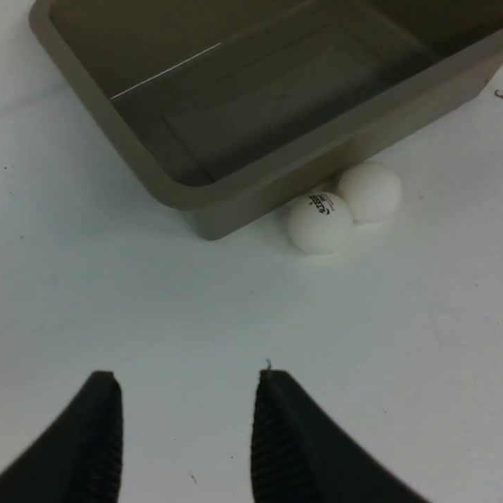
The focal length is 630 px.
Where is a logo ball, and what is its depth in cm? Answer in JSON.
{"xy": [318, 222], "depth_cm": 38.5}
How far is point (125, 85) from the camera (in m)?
0.512
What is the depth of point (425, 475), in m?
0.334
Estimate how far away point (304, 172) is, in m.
0.393
